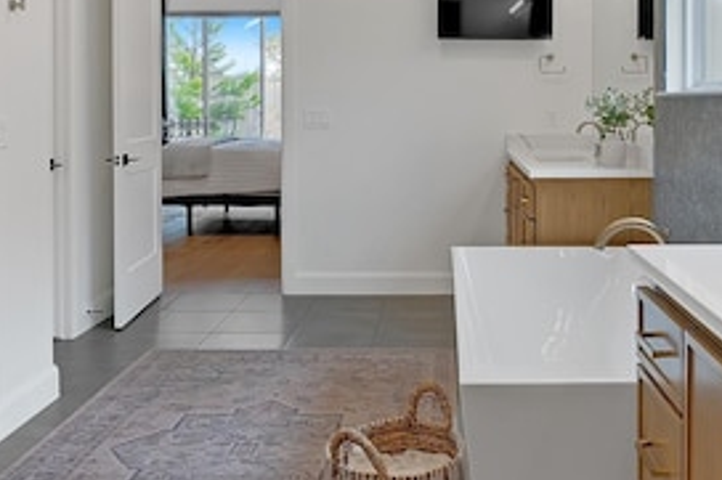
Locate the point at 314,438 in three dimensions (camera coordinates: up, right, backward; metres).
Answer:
(-0.67, -0.14, -3.10)

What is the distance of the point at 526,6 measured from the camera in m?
4.82

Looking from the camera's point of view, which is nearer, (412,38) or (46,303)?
(46,303)

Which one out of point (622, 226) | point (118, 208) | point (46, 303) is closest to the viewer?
point (622, 226)

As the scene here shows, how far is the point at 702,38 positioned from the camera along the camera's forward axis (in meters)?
2.94

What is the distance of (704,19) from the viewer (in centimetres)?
292

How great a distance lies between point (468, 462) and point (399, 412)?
4.29 feet

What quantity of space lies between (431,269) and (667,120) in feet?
7.21

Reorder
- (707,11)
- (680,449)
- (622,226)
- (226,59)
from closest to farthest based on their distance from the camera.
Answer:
1. (680,449)
2. (622,226)
3. (707,11)
4. (226,59)

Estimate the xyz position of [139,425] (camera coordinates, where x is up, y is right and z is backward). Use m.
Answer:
(-0.65, -0.78, -3.29)

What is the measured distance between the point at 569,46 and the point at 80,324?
310 centimetres

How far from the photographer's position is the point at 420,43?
4992 mm

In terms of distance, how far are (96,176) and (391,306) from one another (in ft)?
5.77

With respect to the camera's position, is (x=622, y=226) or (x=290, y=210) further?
(x=290, y=210)

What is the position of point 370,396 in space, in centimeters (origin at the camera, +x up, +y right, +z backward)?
(-60, 5, -350)

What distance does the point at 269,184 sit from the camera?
25.9ft

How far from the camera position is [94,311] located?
4757 mm

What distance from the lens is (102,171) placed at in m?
4.77

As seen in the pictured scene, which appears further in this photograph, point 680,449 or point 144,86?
point 144,86

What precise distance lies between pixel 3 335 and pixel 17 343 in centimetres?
10

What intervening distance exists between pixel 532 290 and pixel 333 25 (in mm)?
2664

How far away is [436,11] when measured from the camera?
16.2 ft

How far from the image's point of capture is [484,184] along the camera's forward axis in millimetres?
5073
